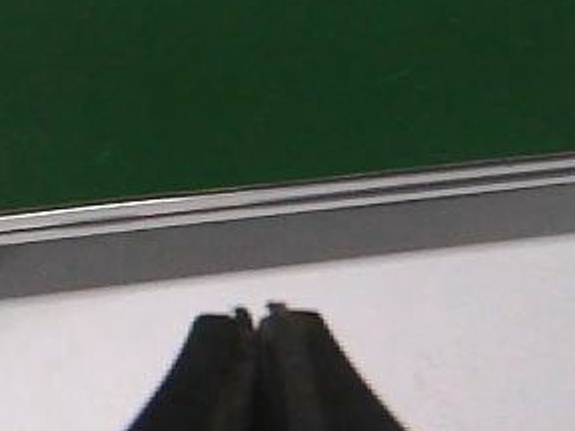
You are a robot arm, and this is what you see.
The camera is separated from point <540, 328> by 40 centimetres.
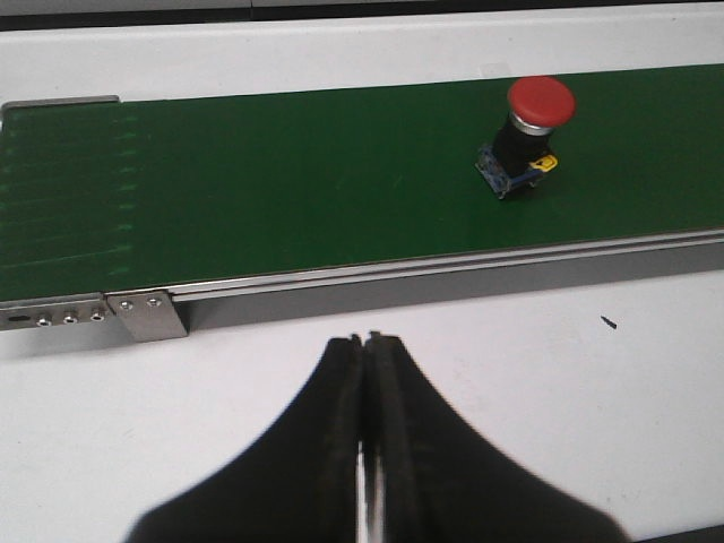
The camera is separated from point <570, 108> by 31 centimetres.
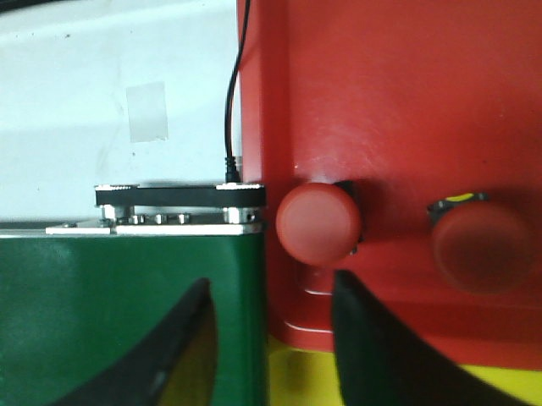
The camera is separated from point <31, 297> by 24 centimetres.
